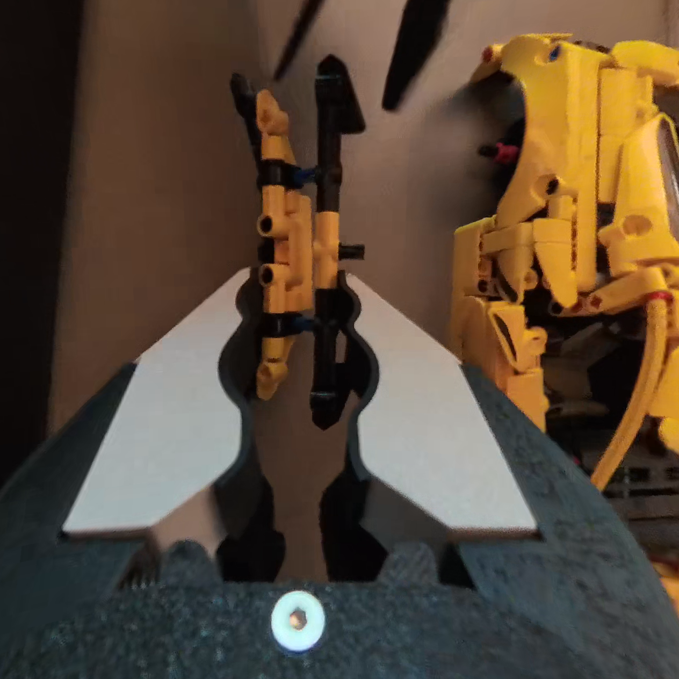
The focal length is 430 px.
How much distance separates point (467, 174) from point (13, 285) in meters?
0.180

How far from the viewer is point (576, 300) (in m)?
0.165

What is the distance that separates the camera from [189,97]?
15.1 centimetres

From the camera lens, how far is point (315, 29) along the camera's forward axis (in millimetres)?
169

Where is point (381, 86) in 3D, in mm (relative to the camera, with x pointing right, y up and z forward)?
(16, 107, 180)

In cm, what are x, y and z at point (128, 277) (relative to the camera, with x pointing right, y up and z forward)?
(-7.5, 2.2, 14.5)

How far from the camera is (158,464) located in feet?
0.233

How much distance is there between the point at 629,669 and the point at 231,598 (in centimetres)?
4.6

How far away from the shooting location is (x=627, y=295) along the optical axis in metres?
0.147

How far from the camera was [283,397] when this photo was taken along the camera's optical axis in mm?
166

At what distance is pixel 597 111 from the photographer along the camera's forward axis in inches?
6.24

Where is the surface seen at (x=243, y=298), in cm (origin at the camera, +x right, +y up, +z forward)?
(-2.7, 1.2, 11.6)

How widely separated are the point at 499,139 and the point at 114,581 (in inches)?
8.50

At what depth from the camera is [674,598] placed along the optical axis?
0.177 meters

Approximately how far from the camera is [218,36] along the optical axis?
0.506ft

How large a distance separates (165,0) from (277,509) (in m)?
0.192
